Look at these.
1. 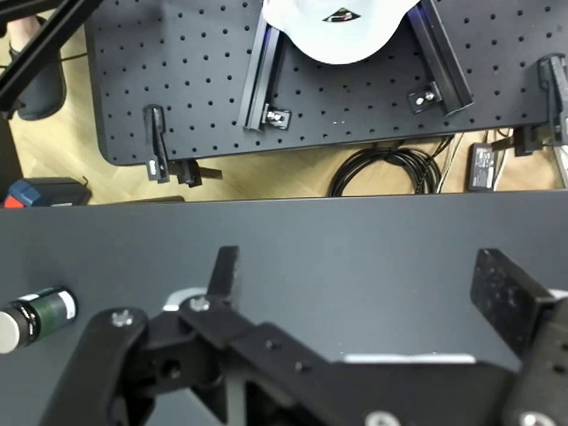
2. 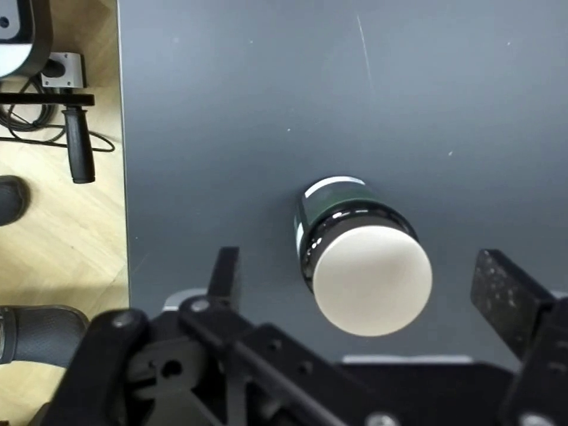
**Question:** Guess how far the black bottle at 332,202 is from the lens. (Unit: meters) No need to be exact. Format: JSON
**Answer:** {"value_m": 0.24}

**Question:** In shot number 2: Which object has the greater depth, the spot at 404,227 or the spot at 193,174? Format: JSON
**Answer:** {"value": "spot at 193,174"}

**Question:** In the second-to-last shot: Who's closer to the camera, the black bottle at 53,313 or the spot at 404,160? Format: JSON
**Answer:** {"value": "black bottle at 53,313"}

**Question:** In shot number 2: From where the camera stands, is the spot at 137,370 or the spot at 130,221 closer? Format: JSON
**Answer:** {"value": "spot at 137,370"}

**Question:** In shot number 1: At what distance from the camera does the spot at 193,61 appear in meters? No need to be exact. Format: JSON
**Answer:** {"value_m": 0.59}

